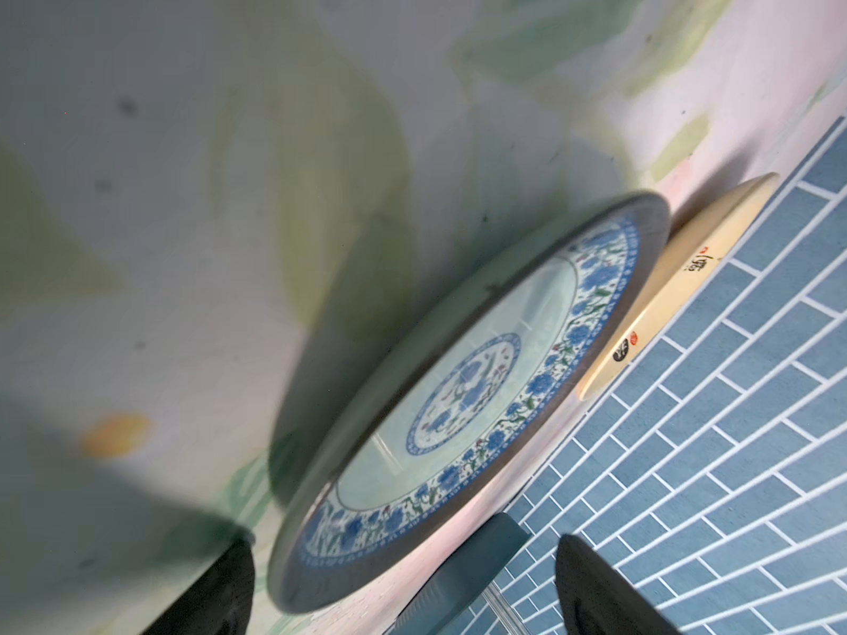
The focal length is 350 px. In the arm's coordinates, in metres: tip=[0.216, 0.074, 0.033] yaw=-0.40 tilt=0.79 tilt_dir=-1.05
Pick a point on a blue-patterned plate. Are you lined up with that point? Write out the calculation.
Blue-patterned plate: pixel (425, 406)
Going straight down, the gripper lands at: (356, 469)
Error right in the image: about 0.025 m
Error up in the image: about 0.010 m
Image right, in the arm's axes = (cos(yaw), sin(yaw)) = (cos(-0.40), sin(-0.40)) = (0.921, -0.389)
Image up, in the arm's axes = (-sin(yaw), cos(yaw)) = (0.389, 0.921)
Move = error right * image right + error up * image up = 0.025 * (0.921, -0.389) + 0.010 * (0.389, 0.921) = (0.027, -0.001) m
Target = tip + move = (0.216, 0.074) + (0.027, -0.001) = (0.243, 0.073) m
Distance to move = sqrt(0.027^2 + (-0.001)^2) = 0.027 m
Lined up (within 0.02 m)? 0.027 >= 0.02, so no
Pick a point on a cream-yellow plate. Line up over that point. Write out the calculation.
Cream-yellow plate: pixel (700, 243)
Going straight down, the gripper lands at: (356, 469)
Error right in the image: about 0.199 m
Error up in the image: about -0.009 m, after correcting for the viewing angle (in raw pixels, the point is above the landing spot)
Image right, in the arm's axes = (cos(yaw), sin(yaw)) = (cos(-0.40), sin(-0.40)) = (0.921, -0.389)
Image up, in the arm's axes = (-sin(yaw), cos(yaw)) = (0.389, 0.921)
Move = error right * image right + error up * image up = 0.199 * (0.921, -0.389) + (-0.009) * (0.389, 0.921) = (0.180, -0.086) m
Target = tip + move = (0.216, 0.074) + (0.180, -0.086) = (0.396, -0.012) m
Distance to move = sqrt(0.180^2 + (-0.086)^2) = 0.199 m
Lined up to begin with (within 0.02 m)? 0.199 >= 0.02, so no
